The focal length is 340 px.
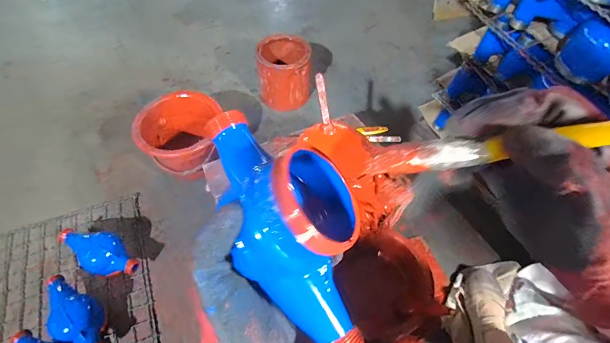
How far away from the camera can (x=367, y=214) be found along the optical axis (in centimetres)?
65.1

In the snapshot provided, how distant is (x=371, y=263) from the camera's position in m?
0.754

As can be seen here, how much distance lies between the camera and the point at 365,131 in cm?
81.3

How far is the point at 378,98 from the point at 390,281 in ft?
2.084

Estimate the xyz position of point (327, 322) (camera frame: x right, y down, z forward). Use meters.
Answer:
(0.016, 0.107, 0.241)

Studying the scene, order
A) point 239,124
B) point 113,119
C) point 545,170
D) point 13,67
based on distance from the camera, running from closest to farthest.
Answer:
1. point 545,170
2. point 239,124
3. point 113,119
4. point 13,67

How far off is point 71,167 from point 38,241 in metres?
0.221

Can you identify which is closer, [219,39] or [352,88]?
[352,88]

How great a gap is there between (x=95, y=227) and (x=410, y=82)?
1.101m

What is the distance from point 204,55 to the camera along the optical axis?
130.2 cm

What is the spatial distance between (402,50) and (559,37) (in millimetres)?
732

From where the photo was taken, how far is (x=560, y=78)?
1.857ft

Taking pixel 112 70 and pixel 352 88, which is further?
pixel 112 70

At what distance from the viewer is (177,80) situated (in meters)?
1.220

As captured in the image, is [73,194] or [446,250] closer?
[446,250]

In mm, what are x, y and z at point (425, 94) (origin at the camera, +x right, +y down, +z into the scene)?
(397, -255, 1123)

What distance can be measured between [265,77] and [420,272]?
2.292ft

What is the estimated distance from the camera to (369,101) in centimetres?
115.6

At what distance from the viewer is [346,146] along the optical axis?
0.634m

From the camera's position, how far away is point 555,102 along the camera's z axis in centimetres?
18.8

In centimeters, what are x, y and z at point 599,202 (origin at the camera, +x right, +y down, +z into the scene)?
(14.5, 1.5, 16.7)

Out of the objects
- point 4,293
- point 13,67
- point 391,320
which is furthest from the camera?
point 13,67

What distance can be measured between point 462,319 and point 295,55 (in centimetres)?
89.1
